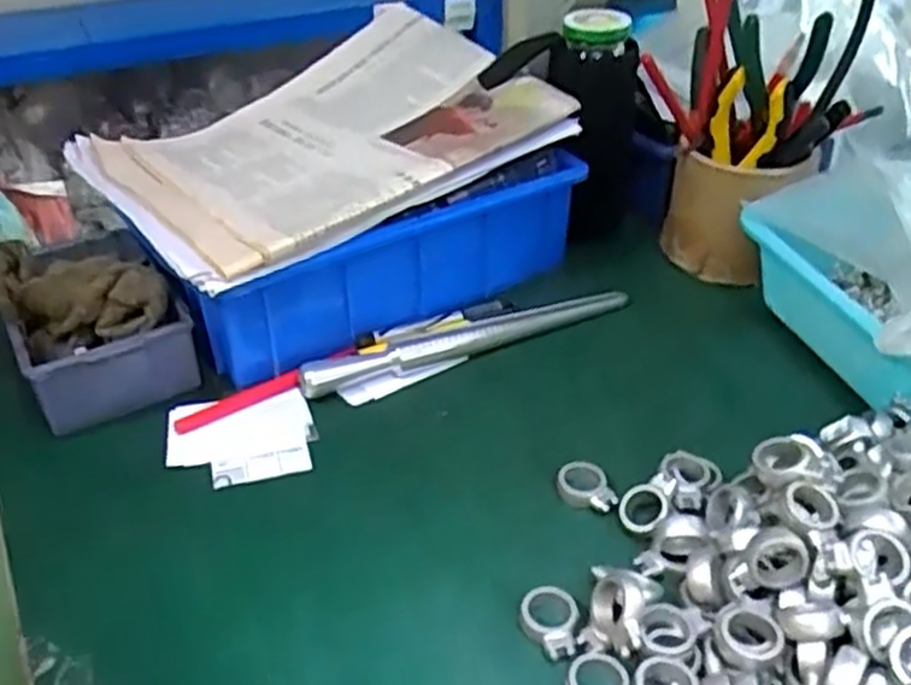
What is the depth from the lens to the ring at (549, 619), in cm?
37.7
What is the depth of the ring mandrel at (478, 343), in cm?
55.2
